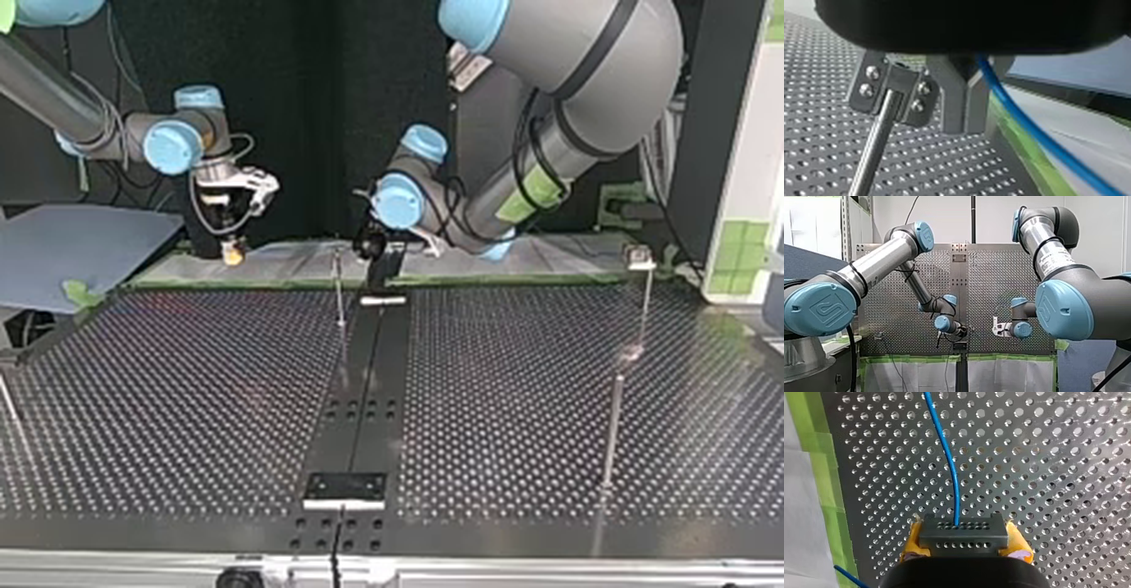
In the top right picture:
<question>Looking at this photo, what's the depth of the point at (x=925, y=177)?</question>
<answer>404 millimeters.</answer>
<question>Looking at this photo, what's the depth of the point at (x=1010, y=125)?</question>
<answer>637 millimeters.</answer>
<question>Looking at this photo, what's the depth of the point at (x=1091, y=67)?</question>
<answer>1048 millimeters.</answer>
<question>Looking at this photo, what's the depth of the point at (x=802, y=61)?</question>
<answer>576 millimeters.</answer>
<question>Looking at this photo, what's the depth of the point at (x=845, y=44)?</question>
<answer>725 millimeters.</answer>
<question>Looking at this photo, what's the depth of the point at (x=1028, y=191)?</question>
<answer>455 millimeters.</answer>
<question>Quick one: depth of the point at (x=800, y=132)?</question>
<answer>400 millimeters.</answer>
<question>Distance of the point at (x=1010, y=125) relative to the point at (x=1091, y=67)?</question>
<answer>464 millimeters.</answer>
